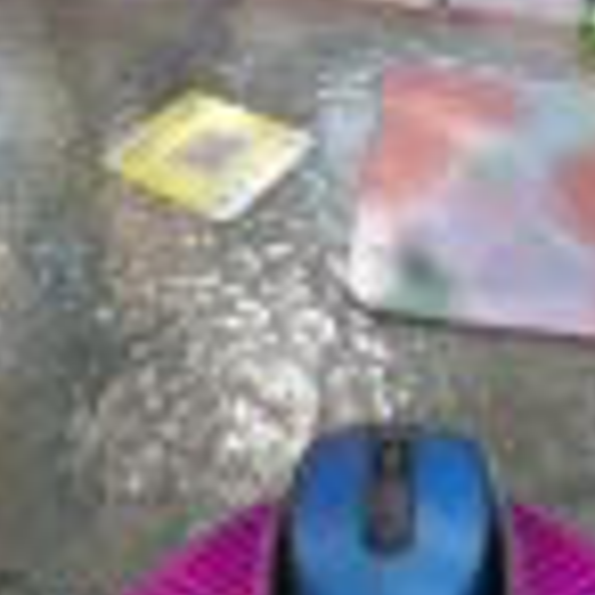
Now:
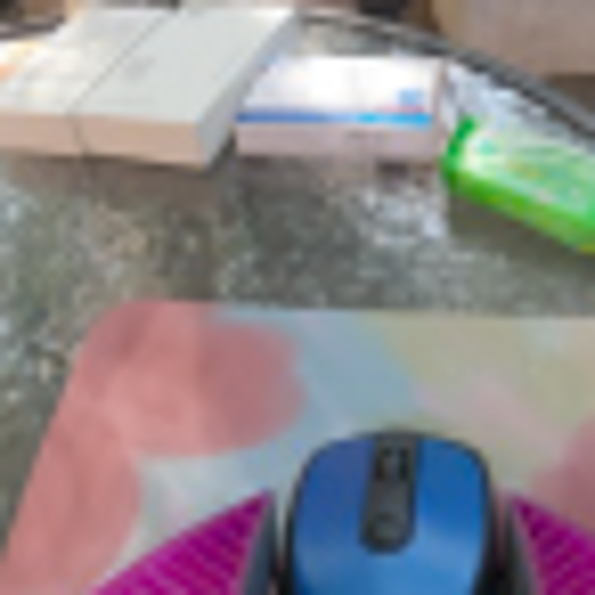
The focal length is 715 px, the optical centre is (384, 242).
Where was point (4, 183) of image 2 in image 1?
[266, 0]
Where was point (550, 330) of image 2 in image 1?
out of view
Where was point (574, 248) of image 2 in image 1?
out of view
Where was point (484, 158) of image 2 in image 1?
out of view
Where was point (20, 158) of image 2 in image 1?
out of view
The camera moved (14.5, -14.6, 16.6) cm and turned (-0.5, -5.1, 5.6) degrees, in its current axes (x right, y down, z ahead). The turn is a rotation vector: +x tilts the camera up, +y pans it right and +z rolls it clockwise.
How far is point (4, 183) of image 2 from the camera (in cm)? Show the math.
Same point in image 1: (266, 0)
Lens distortion: too large to triangulate
Depth: about 34.6 cm
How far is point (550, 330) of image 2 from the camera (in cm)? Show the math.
Same point in image 1: out of view, so can't triangulate
Depth: about 25.6 cm
